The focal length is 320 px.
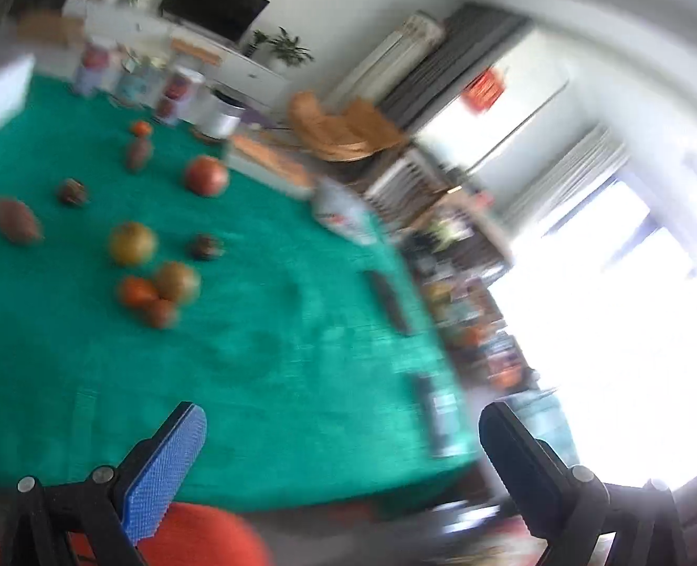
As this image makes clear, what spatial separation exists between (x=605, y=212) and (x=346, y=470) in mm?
3540

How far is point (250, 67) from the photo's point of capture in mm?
2239

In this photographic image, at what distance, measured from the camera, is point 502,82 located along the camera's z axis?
7.202ft

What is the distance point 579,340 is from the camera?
248.0cm

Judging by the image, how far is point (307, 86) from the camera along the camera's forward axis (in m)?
2.632

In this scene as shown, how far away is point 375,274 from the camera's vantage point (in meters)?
0.719

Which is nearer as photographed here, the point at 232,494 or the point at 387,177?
the point at 232,494

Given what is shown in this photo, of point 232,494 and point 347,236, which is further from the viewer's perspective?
point 347,236

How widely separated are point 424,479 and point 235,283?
42.2 centimetres

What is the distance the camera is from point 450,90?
225.0 cm

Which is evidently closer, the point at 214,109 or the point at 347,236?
the point at 214,109

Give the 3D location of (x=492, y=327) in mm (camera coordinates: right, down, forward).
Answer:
(525, 152, 1089)

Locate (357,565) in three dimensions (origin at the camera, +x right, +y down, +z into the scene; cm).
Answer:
(3.4, 87.2, 71.9)

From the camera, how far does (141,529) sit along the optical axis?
0.050 meters

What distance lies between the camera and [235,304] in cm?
39.8

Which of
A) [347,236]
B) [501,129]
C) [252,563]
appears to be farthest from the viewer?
[501,129]

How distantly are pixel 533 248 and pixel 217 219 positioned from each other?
335.2 cm

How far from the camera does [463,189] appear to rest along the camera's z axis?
2450 millimetres

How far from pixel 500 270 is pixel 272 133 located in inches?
99.69

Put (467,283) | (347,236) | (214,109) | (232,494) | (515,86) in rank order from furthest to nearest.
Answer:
(515,86)
(467,283)
(347,236)
(214,109)
(232,494)

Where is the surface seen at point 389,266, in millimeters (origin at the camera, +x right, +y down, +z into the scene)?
(105, -42, 831)

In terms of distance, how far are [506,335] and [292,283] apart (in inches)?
38.57

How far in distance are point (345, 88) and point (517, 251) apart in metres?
2.344
